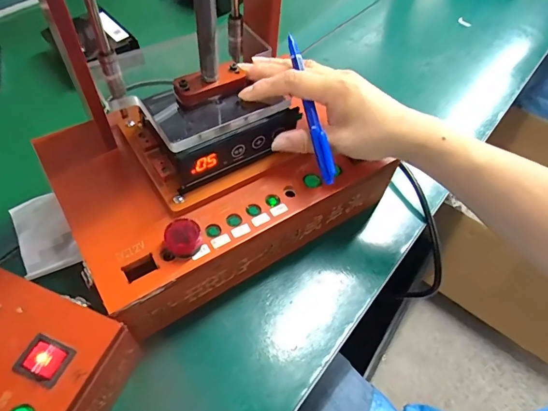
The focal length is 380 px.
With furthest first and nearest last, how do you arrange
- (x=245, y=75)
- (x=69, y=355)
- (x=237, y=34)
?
(x=237, y=34) → (x=245, y=75) → (x=69, y=355)

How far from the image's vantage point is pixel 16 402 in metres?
0.241

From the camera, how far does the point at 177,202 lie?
1.068ft

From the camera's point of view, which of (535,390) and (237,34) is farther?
(535,390)

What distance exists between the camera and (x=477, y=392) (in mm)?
968

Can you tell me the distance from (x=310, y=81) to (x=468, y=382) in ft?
3.244

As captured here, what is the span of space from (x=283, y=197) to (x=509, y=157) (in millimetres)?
194

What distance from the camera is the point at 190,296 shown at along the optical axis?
331mm

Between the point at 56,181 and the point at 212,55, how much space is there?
0.175 m

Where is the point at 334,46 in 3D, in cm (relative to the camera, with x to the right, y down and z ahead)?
(10.2, -26.6, 64.2)

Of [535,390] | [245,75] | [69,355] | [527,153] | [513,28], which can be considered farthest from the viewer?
[527,153]

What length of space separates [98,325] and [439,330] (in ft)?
3.445

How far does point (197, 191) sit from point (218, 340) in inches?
10.32

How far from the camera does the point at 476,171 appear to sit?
1.045 feet

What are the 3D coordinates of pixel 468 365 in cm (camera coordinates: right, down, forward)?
(52.6, 43.4, 103.8)

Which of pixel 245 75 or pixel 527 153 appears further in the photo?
pixel 527 153

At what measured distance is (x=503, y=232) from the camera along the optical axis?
0.342m

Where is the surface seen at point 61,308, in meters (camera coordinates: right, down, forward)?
(-0.152, 0.074, 0.275)

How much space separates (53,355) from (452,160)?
13.14 inches

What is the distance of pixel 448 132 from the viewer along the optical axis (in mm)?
318

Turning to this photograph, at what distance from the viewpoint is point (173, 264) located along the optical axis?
303 mm

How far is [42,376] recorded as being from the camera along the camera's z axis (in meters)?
0.248
